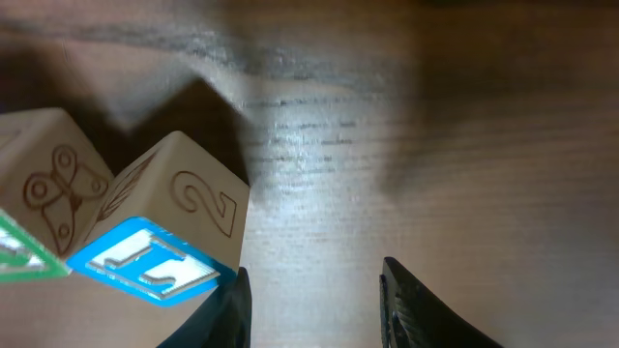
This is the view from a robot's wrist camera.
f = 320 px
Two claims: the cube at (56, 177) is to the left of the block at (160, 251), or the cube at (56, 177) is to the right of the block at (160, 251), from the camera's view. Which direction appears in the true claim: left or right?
left
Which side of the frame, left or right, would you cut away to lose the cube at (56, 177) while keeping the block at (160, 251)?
left
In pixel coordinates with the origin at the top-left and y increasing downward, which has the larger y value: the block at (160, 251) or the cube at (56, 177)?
the block
